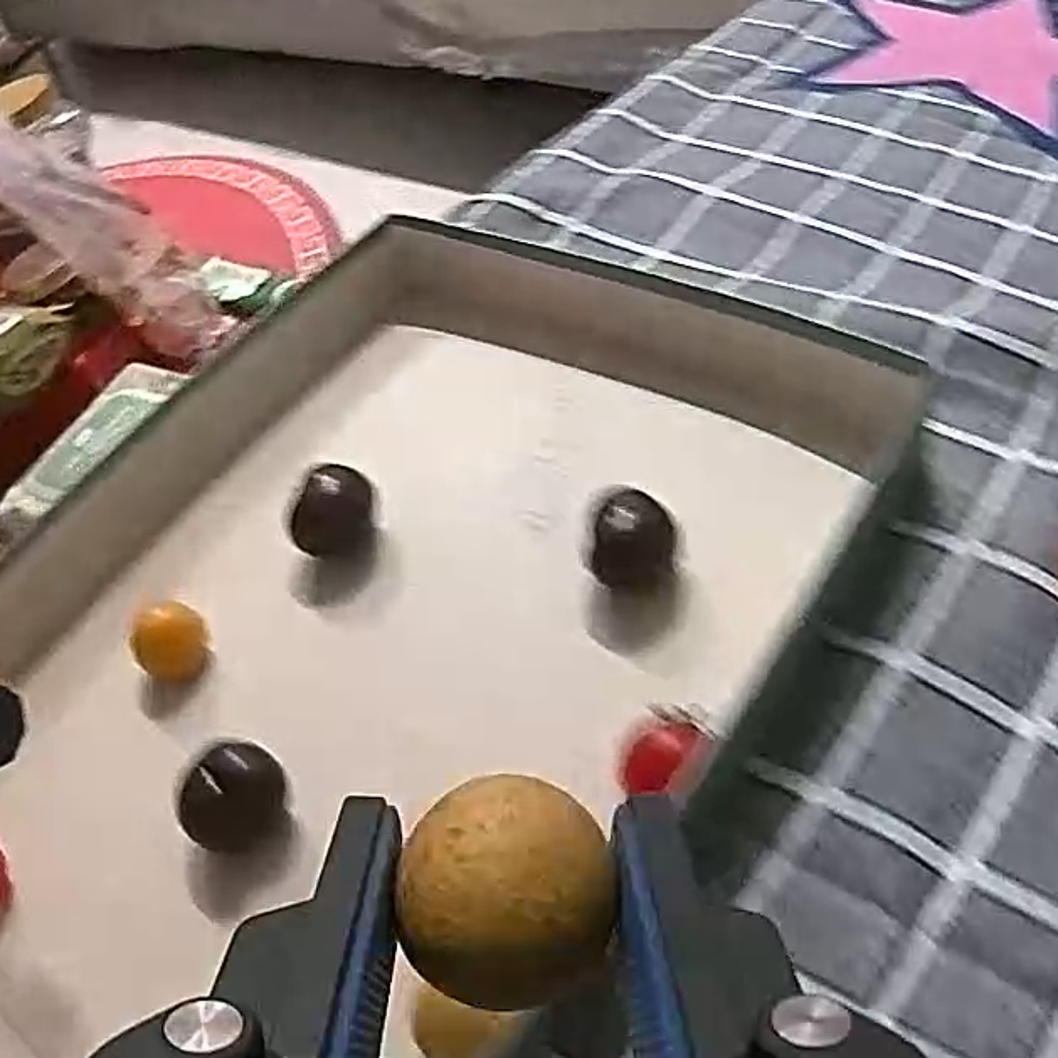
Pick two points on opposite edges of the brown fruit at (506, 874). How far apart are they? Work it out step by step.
Physical span ≈ 2.6 cm
Edges: (506, 774), (506, 1010)
Span in pixels = 1010 − 774 = 236 px
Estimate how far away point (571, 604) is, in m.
0.278
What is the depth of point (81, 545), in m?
0.310
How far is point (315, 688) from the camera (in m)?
0.277
